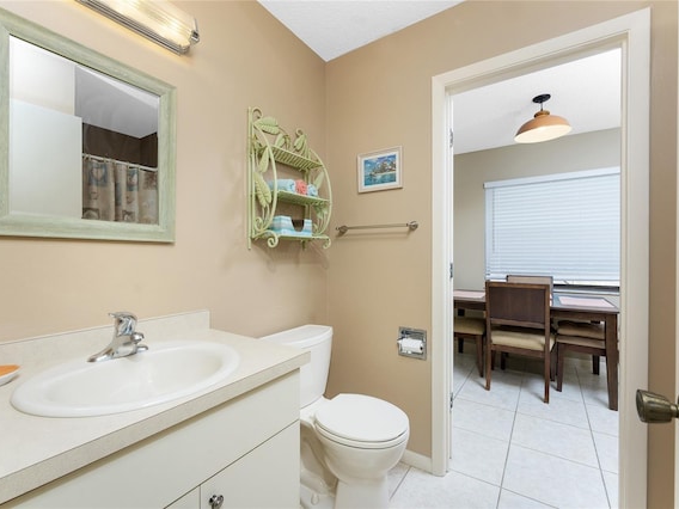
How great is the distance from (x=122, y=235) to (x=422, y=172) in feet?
4.52

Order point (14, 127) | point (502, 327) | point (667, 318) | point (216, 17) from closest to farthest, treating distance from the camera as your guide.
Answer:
point (14, 127) < point (667, 318) < point (216, 17) < point (502, 327)

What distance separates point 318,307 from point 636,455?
157 centimetres

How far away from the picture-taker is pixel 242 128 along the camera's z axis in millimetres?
1455

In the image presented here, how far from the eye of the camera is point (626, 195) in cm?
112

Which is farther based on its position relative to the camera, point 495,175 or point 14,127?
point 495,175

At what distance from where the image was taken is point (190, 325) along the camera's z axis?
4.03 ft

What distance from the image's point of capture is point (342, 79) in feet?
6.28

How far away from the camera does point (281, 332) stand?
5.23 feet

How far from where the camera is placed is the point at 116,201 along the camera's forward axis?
3.43 feet

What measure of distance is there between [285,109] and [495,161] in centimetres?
296

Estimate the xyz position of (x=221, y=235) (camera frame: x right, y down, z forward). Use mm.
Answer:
(-533, -84, 1365)

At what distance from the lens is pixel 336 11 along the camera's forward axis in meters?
1.55

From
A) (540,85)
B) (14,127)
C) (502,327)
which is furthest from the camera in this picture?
(502,327)

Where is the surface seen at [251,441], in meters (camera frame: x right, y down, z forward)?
(-0.24, 0.51, 0.81)

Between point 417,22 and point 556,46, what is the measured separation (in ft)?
2.38

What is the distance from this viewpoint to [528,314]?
2.42 metres

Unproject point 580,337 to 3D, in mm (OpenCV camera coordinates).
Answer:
(2021, 697, 2406)

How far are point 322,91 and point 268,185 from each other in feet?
2.97

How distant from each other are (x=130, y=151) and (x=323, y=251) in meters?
1.13

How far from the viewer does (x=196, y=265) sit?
1.27 meters

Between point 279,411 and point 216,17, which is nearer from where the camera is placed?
point 279,411
